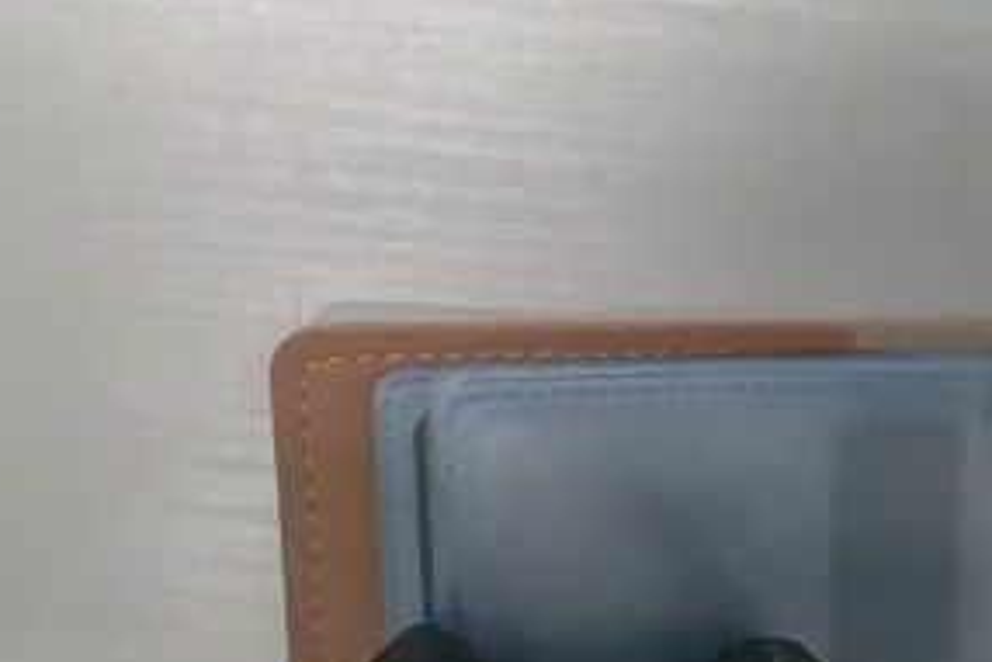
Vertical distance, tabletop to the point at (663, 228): 0.0 cm
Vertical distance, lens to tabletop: 15.0 cm
